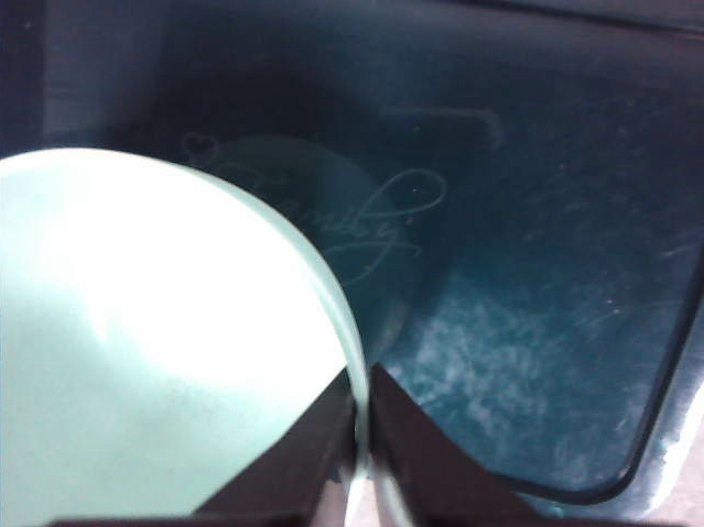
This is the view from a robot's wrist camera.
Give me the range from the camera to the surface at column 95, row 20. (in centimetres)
About 15.2 centimetres
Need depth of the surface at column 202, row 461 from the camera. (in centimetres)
About 15.3 centimetres
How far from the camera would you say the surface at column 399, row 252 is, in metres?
About 0.155 metres
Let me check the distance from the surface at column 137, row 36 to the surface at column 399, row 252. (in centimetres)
About 10.3 centimetres
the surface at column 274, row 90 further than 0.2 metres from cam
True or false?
False
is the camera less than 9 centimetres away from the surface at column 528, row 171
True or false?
False
